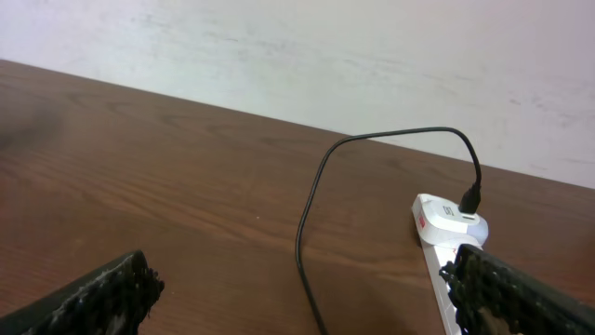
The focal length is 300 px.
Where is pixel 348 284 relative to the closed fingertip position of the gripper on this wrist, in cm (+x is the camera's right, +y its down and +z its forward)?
(5.3, 8.1, 20.1)

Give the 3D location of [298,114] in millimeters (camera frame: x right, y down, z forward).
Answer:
(8, -105, 620)

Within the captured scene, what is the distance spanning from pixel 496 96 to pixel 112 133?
0.662 m

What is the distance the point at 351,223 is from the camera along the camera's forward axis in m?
0.375

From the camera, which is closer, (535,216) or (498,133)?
(535,216)

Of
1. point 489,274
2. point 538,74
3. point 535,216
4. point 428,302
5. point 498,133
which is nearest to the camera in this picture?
point 489,274

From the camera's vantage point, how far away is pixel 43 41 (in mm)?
642

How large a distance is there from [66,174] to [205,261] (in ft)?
0.769

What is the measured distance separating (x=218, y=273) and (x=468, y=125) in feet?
1.715

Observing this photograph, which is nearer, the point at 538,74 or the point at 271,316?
the point at 271,316

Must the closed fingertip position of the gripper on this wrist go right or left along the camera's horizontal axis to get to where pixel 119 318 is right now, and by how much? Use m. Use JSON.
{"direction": "left", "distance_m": 0.047}

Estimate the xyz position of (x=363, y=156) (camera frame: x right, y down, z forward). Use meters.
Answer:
(0.121, -0.017, 0.535)

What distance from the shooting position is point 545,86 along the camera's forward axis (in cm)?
51.4

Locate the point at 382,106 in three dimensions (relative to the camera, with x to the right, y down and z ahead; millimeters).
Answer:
(169, -115, 581)

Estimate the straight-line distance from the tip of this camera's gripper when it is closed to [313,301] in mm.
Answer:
198

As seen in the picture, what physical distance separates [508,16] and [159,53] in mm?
628

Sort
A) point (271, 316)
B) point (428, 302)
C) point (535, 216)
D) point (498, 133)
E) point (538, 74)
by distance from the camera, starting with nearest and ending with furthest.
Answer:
point (271, 316) < point (428, 302) < point (535, 216) < point (538, 74) < point (498, 133)

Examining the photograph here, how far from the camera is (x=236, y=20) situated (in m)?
0.551

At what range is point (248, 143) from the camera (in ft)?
1.693

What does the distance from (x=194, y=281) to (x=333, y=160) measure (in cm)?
30.5

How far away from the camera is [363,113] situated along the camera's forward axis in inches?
23.43

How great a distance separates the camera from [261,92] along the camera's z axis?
61.0 cm

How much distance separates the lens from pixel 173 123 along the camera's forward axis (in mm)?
542

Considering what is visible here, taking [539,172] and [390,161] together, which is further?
[539,172]

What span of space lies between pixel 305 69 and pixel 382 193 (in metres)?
0.280

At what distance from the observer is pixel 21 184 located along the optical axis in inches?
13.83

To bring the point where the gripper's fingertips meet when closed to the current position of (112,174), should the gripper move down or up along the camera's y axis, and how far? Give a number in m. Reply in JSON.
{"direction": "up", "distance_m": 0.024}
